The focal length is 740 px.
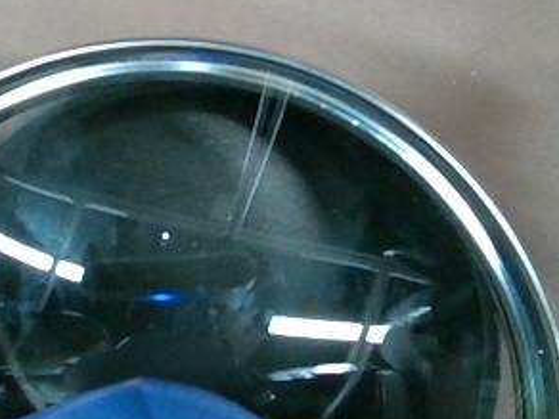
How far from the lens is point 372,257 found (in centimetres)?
23.6

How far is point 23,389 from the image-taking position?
204 millimetres

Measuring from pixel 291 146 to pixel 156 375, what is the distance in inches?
3.24

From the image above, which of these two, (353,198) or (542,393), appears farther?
(353,198)

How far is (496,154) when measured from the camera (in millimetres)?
301

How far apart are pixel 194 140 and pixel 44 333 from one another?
0.248ft

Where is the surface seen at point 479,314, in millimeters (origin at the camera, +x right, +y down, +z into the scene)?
(52, 28, 205)

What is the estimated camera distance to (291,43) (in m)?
0.282

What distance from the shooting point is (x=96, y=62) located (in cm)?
18.0

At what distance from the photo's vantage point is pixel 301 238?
24.1cm

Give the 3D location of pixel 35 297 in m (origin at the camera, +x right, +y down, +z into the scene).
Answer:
(-0.071, 0.026, 0.210)

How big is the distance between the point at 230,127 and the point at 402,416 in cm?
10.2

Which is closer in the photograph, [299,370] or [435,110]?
[299,370]

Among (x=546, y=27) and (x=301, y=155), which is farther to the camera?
(x=546, y=27)

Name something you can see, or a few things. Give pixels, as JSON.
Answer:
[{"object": "glass lid", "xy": [159, 220]}]

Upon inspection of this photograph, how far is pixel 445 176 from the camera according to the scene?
191mm

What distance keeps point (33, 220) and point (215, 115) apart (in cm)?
6.7

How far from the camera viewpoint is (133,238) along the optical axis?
230 millimetres
